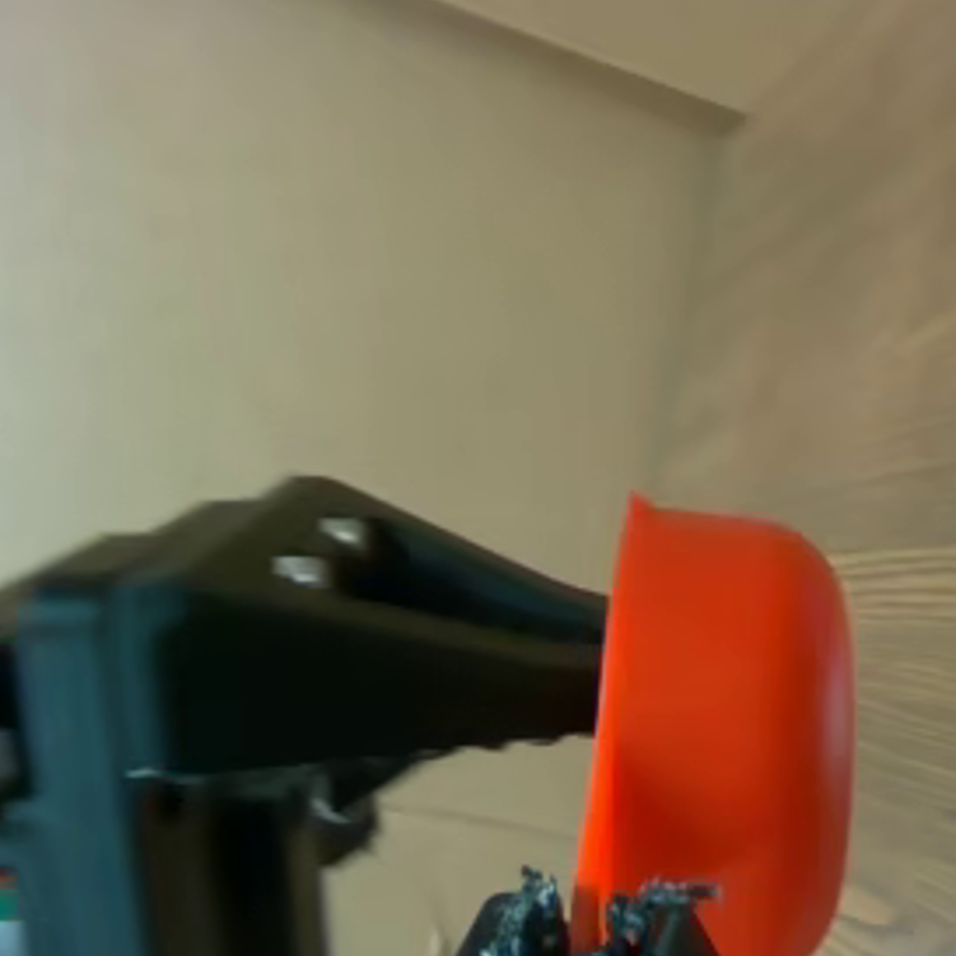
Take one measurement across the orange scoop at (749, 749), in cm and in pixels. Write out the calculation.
Physical span ≈ 2.8 cm
Opposite edges: (601, 731), (848, 762)
Apparent span = √((848 - 601)² + (762 - 731)²) = 249 px
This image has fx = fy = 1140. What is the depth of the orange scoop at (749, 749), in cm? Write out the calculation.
Depth = focal length · physical span / apparent span = 1140 · 2.8 / 249 = 12.8 cm
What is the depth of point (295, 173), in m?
0.859
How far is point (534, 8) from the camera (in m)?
0.820
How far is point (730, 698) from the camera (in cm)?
12.4
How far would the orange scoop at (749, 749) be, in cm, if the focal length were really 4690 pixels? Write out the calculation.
Depth = focal length · physical span / apparent span = 4690 · 2.8 / 249 = 52.7 cm
